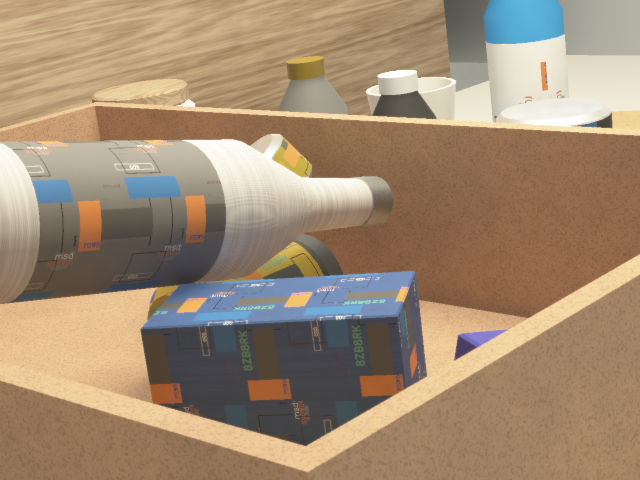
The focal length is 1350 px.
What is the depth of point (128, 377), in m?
0.803
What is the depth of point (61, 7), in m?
1.378
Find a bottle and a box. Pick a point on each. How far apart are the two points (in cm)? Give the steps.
Bottle: at (158, 214), depth ≈ 65.5 cm
Box: at (286, 350), depth ≈ 63.1 cm
Difference in the image plane ≈ 8.9 cm
Depth difference = 65.5 − 63.1 = 2.4 cm
Distance = √(difference in the image plane² + depth difference²) = √(8.9² + 2.4²) = 9.2 cm
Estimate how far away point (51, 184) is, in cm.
61.7
